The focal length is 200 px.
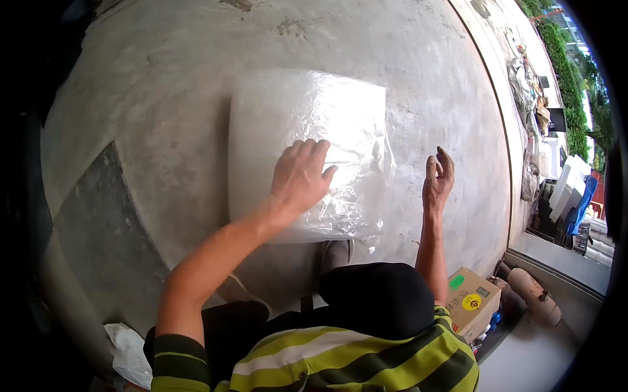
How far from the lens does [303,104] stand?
1.416 feet

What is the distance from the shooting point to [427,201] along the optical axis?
382 millimetres

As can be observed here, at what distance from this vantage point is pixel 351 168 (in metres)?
0.497

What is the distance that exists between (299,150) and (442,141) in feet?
2.113

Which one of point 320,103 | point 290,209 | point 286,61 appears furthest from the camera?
point 286,61

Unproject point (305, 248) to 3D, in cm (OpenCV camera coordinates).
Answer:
(-2.9, 17.3, 59.9)

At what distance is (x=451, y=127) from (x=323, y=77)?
0.597 metres

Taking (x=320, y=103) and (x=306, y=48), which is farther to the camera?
(x=306, y=48)

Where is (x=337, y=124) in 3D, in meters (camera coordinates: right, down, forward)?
(0.053, -0.164, 0.465)

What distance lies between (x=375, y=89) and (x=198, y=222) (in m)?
0.648

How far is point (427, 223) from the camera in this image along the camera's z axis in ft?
1.254

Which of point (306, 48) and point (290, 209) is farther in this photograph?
point (306, 48)

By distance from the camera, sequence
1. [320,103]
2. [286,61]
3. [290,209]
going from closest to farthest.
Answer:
1. [290,209]
2. [320,103]
3. [286,61]

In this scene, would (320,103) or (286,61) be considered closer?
(320,103)

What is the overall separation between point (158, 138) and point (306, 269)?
2.158ft

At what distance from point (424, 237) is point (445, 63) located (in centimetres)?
78.8

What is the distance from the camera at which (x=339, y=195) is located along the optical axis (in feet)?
1.561

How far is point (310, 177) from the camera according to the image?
31.2 cm

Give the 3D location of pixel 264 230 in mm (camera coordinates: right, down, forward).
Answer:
(-77, 57, 292)

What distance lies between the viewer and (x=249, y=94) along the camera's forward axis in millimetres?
432

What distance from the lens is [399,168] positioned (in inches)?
25.57

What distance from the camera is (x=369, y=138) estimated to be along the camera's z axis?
20.17 inches

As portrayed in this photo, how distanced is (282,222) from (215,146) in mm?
361
